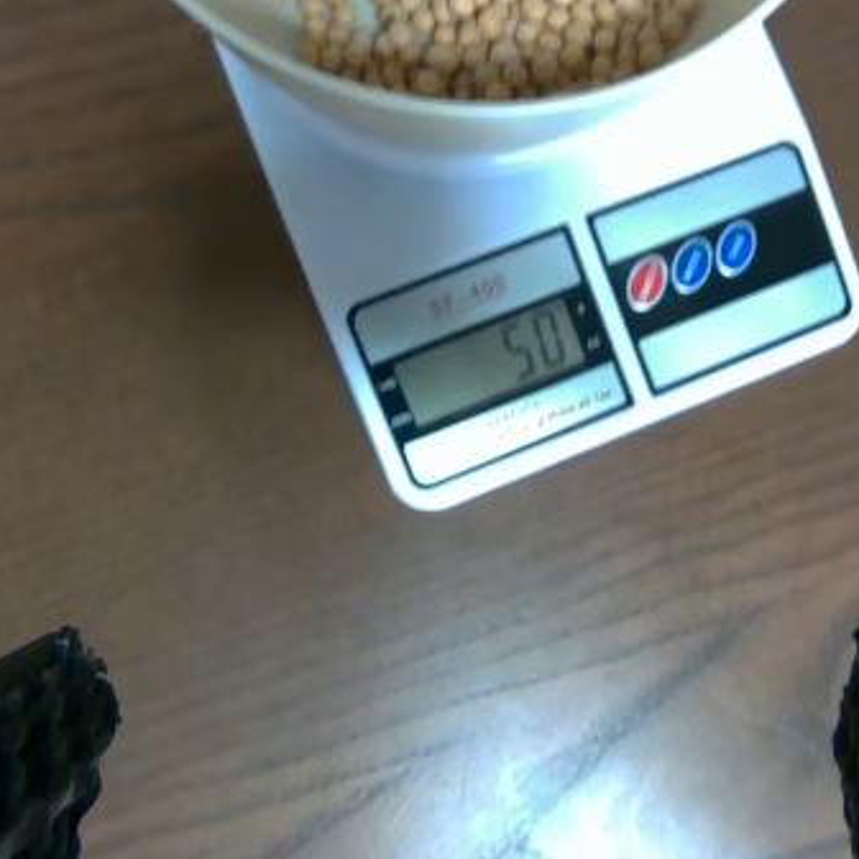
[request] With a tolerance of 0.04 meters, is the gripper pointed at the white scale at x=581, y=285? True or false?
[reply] true
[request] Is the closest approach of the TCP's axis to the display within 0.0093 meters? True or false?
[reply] false
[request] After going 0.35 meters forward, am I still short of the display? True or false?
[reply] false
